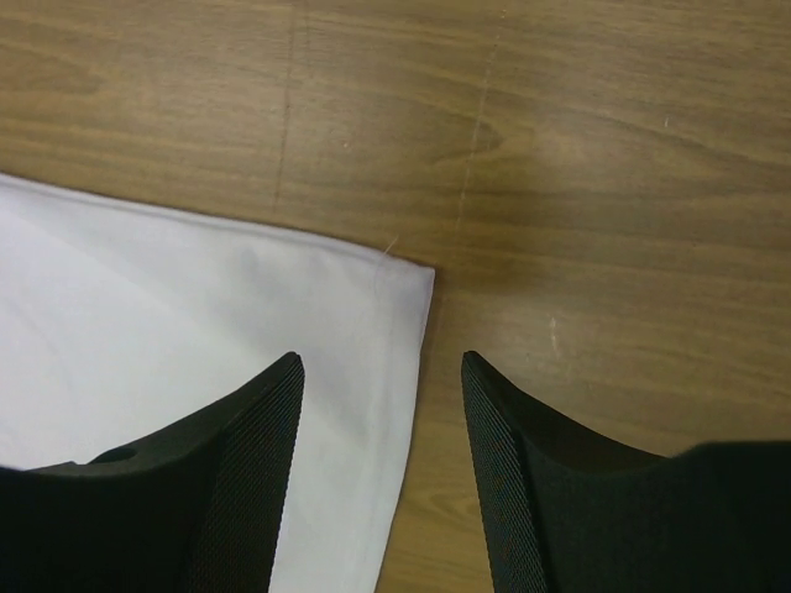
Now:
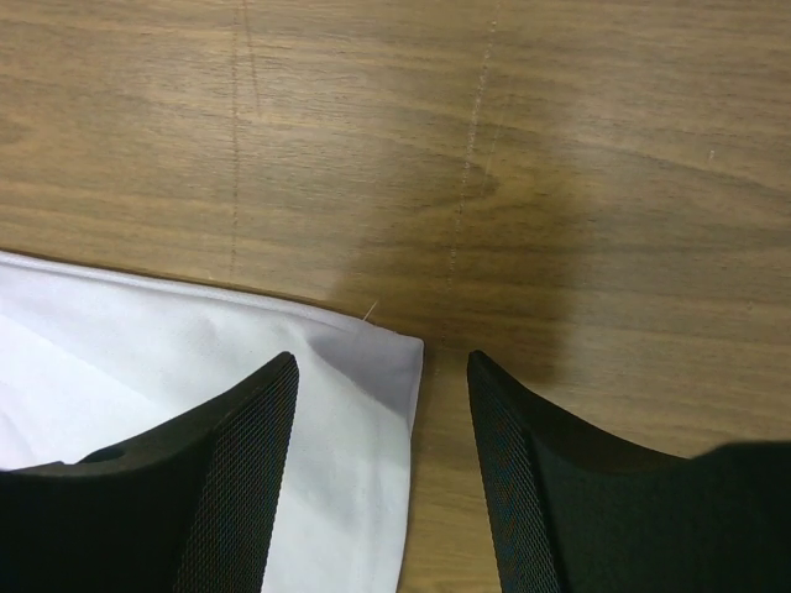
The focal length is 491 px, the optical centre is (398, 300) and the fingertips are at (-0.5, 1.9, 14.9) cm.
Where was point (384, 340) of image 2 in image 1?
[402, 270]
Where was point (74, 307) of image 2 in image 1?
[132, 237]
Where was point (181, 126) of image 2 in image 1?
[241, 84]
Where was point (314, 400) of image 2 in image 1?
[337, 323]
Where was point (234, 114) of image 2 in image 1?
[288, 75]
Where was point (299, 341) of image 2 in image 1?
[330, 269]
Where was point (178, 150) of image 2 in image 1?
[237, 104]
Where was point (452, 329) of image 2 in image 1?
[460, 260]
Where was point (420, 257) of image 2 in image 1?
[435, 200]
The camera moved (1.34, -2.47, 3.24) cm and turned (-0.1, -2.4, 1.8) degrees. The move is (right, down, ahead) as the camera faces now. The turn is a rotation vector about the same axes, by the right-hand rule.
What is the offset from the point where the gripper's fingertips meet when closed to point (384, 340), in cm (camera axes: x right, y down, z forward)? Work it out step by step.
Same point in image 1: (402, 270)
Lens distortion: small
Without the rotation = (402, 270) rotated by (0.1, 2.4, -1.8) degrees = (422, 269)
Shift in y = 269 - 340 = -71 px
Pixels from centre = 269 - 300 = -31 px
Depth = (focal length × move down - pixels from centre × move ahead) / shift = (491 × (-2.47) - (-31) × 3.24) / (-71) = (-1212.77 - (-100.44)) / (-71) = -1112.33 / (-71) = 15.7 cm
Right of the camera = (x - centre x) × depth / focal length = (384 - 398) × 15.7 / 491 = -0.4 cm
Down from the camera = (y - centre y) × depth / focal length = (340 - 300) × 15.7 / 491 = 1.3 cm
From the fingertips = (right, down, depth) - fingertips = (-0.4, 1.3, 15.7) - (-0.5, 1.9, 14.9) = (0.1, -0.6, 0.8) cm
Is that point where the fingertips would close? maybe
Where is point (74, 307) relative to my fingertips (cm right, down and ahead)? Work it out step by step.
Same point in image 1: (132, 237)
Lens distortion: small
Without the rotation = (132, 237) rotated by (0.1, 2.4, -1.8) degrees = (156, 245)
Shift in x = 156 - 74 = 82 px
Pixels from centre = 156 - 398 = -242 px
Depth = (focal length × move right - pixels from centre × move ahead) / shift = (491 × 1.34 - (-242) × 3.24) / 82 = (657.94 - (-784.08)) / 82 = 1442.02 / 82 = 17.6 cm
Right of the camera ≈ -11.8 cm
Down from the camera ≈ 0.3 cm
From the fingertips = (right, down, depth) - fingertips = (-11.8, 0.3, 17.6) - (-0.5, 1.9, 14.9) = (-11.3, -1.6, 2.7) cm
Is that point where the fingertips would close? no
